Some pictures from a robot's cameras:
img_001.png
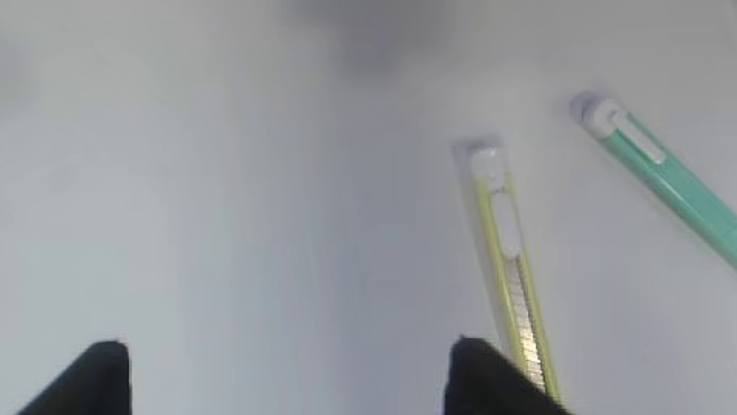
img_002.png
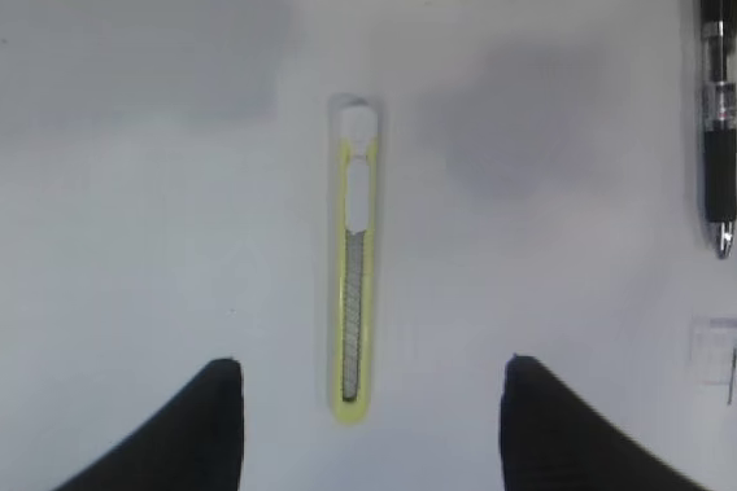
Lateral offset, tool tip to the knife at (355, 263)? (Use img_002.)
0.006 m to the left
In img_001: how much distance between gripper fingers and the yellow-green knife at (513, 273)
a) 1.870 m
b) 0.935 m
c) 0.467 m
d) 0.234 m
d)
